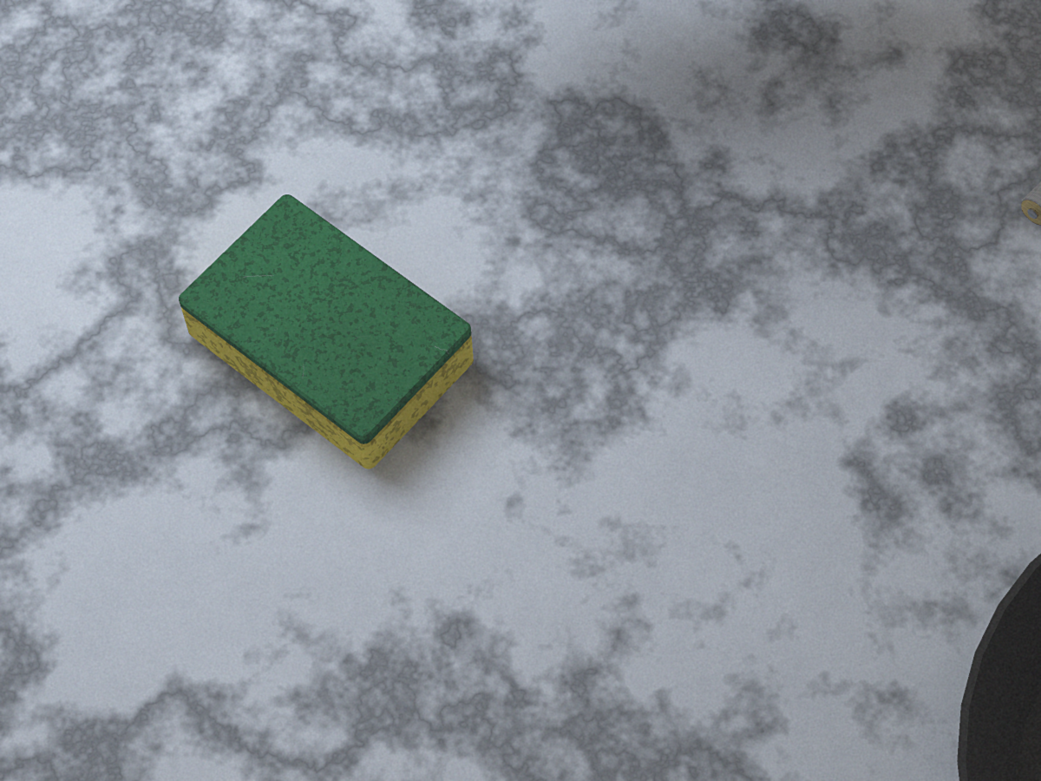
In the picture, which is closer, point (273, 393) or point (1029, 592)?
point (1029, 592)

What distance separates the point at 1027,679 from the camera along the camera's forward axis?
0.832 meters

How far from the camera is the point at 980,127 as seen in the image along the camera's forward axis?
964 millimetres

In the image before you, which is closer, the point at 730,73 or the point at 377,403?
the point at 377,403

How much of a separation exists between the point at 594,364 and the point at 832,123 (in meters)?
0.156

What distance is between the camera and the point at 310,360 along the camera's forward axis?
0.884 meters

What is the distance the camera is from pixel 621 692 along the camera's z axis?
84.8 centimetres

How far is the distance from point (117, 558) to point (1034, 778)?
35.9 centimetres

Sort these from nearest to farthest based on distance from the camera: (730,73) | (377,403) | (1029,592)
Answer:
(1029,592), (377,403), (730,73)

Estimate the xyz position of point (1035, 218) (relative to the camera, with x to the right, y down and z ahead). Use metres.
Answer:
(0.214, -0.072, 0.935)

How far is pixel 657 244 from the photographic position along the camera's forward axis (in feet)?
3.084

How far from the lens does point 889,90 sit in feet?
3.196

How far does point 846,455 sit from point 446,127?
0.744 feet

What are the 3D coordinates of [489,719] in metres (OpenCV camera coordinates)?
(-0.012, 0.124, 0.844)

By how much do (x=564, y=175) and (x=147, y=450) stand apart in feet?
0.695

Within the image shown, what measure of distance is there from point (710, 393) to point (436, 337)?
11.3cm

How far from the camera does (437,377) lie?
891mm

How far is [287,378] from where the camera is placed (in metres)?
0.880

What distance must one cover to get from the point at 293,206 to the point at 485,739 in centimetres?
23.4

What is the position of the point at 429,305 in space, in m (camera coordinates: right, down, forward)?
(-0.036, -0.034, 0.894)

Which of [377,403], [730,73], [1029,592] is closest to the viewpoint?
[1029,592]

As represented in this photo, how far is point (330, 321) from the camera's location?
2.926 ft
